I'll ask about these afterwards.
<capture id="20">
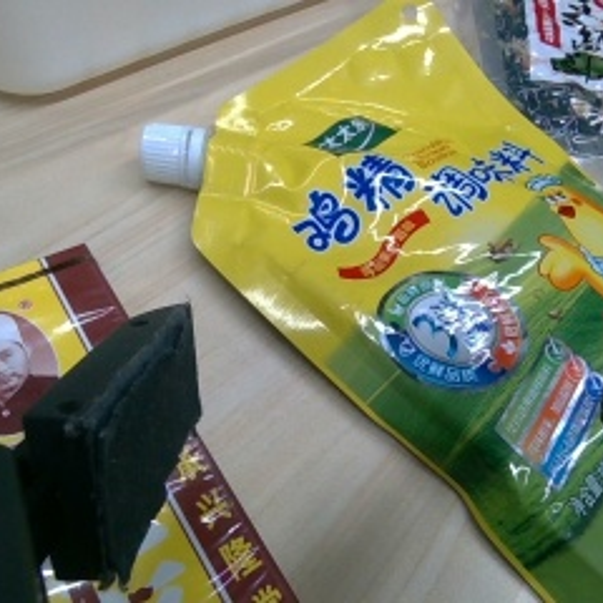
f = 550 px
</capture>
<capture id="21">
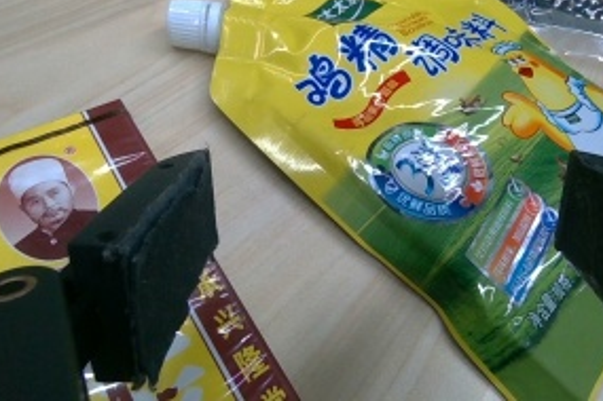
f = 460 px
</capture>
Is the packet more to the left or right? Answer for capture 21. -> Right.
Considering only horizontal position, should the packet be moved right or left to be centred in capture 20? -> Left.
